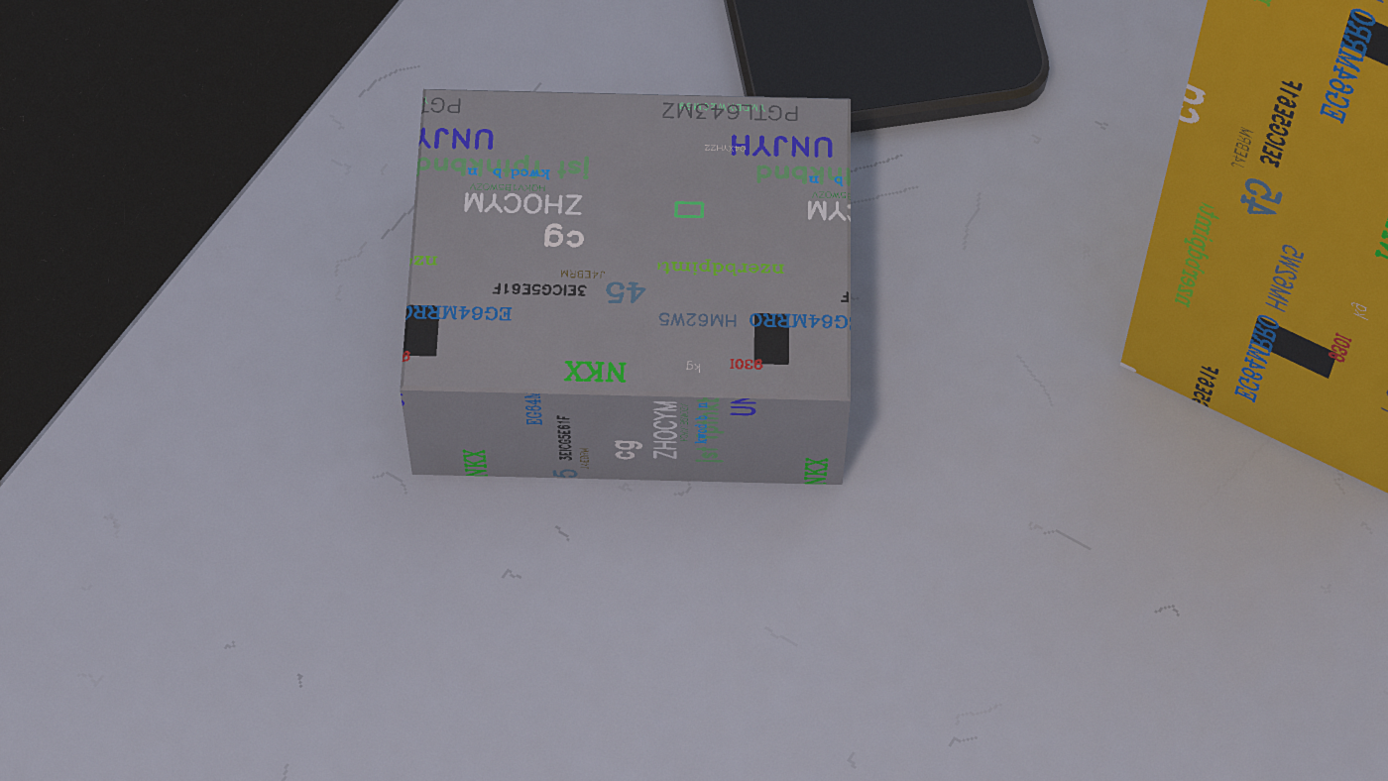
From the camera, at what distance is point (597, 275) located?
0.764 metres

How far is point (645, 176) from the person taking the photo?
0.777m

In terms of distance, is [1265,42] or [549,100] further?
[549,100]

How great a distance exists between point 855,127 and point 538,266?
0.354ft

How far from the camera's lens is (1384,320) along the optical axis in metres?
0.729

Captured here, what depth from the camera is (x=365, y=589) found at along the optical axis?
0.771 meters

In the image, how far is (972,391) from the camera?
0.798 metres

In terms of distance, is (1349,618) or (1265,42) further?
(1349,618)

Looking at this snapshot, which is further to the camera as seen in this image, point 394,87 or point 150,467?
point 394,87

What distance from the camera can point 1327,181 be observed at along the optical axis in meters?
0.699

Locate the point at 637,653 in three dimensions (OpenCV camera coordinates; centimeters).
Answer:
(-1.3, 6.1, 76.3)

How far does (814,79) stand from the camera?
0.833 m

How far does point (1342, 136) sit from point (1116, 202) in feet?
0.474

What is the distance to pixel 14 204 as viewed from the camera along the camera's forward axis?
4.957ft

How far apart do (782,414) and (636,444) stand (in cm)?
3.7

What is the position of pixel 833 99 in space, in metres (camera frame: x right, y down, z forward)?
(0.033, -0.069, 0.788)

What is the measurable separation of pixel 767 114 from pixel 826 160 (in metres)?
0.019
